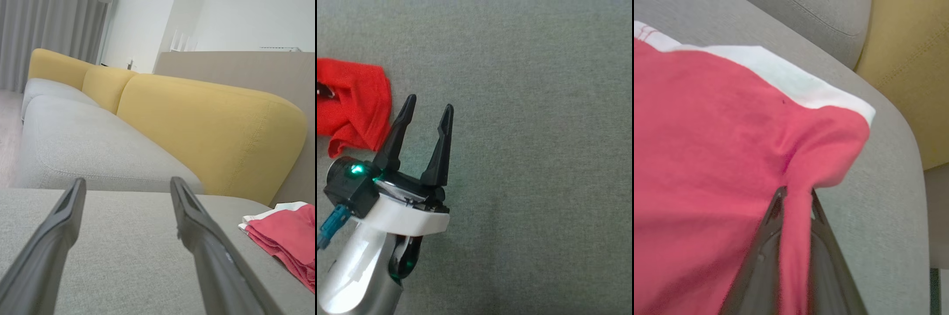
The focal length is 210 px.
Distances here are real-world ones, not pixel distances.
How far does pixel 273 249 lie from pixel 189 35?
1.887m

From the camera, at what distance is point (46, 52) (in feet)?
7.410

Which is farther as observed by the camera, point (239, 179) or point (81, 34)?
point (81, 34)

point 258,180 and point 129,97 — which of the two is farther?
point 129,97

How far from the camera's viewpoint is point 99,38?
3163 mm

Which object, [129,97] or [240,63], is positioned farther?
[129,97]

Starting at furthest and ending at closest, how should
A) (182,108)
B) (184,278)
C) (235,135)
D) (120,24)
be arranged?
(120,24) > (182,108) > (235,135) > (184,278)

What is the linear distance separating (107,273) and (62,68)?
260.9 centimetres

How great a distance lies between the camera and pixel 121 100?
5.153ft

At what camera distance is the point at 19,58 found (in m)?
2.709

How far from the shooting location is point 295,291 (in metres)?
0.314

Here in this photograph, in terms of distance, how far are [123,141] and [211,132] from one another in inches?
12.93

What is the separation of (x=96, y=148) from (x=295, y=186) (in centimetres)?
76.5

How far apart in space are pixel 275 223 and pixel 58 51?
340.3 cm

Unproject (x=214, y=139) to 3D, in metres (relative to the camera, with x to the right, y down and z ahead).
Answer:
(0.203, -0.063, 0.819)

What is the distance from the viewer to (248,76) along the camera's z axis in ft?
3.687

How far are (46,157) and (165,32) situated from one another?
163.1cm

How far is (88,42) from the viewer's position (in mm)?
3104

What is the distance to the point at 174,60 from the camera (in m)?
1.628

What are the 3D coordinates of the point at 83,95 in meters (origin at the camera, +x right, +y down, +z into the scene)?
(-0.681, -0.574, 1.912)

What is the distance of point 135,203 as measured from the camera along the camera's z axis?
1.236ft

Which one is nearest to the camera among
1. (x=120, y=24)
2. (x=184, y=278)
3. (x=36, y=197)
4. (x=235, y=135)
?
(x=184, y=278)

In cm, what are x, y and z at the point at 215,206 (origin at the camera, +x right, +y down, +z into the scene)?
(13.4, 11.4, 51.6)
